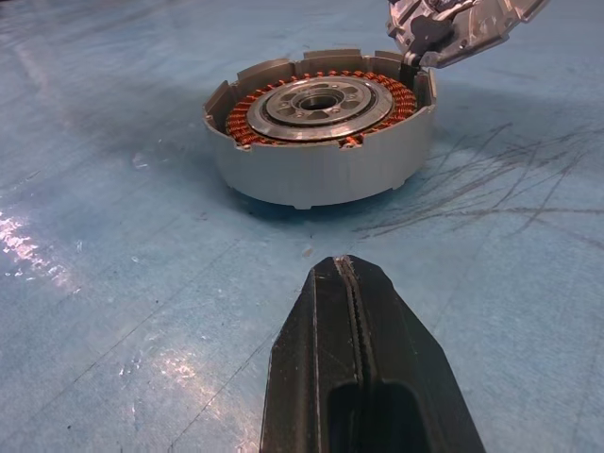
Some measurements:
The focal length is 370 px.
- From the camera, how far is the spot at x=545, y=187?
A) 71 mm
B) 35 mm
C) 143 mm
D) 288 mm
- C
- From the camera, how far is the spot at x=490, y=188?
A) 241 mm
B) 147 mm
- B
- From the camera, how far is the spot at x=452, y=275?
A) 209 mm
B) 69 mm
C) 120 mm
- C
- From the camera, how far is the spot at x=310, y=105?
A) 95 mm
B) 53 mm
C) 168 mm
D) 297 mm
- C
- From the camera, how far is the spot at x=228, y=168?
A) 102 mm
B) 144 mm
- B
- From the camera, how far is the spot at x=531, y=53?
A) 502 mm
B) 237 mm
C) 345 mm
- B
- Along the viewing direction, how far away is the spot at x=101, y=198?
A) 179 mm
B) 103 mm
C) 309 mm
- A
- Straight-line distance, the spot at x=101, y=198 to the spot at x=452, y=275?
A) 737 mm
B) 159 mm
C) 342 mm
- B
